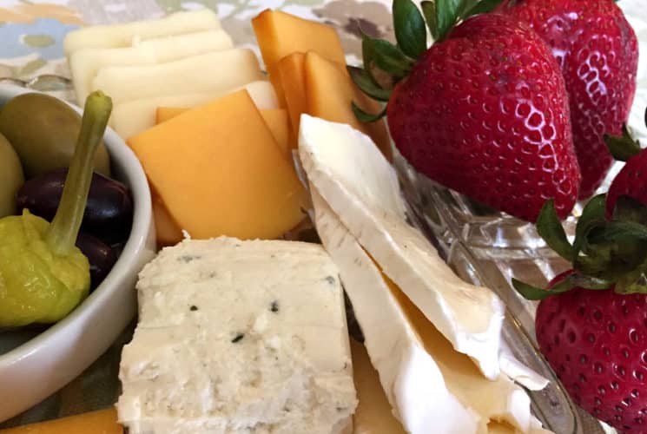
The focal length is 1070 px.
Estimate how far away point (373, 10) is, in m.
0.366
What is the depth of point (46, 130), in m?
0.242
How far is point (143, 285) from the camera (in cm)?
22.5
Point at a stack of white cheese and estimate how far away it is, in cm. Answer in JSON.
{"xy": [161, 66], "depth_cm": 28.8}
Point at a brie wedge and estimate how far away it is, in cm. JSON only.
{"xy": [398, 240], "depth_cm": 23.2}
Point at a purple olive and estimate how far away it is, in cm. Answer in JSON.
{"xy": [97, 208], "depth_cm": 23.0}
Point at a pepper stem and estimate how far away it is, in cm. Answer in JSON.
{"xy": [80, 175], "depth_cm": 21.1}
